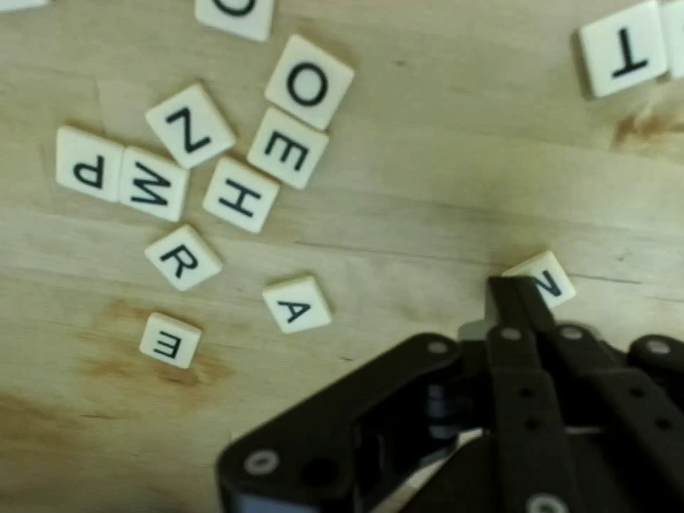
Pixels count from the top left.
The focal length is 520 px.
the tile at (312, 79) span across (m)	0.019
depth at the tile at (312, 79) (m)	0.140
